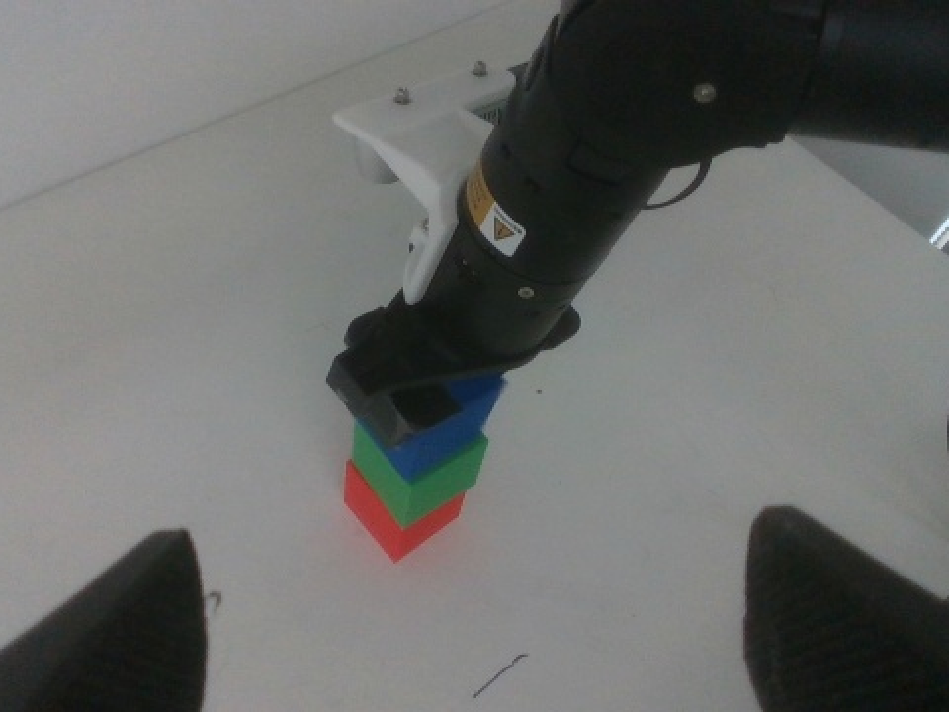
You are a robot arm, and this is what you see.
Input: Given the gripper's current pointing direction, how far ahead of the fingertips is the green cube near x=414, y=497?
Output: 290 mm along the approach axis.
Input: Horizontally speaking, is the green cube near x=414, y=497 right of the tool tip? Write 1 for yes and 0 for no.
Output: 0
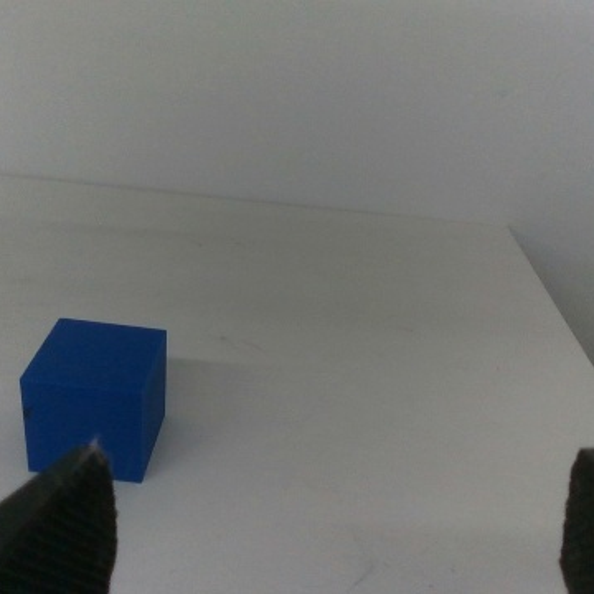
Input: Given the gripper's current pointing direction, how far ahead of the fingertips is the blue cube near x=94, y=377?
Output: 187 mm along the approach axis.
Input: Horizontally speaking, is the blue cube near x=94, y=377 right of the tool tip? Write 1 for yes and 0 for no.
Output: 0
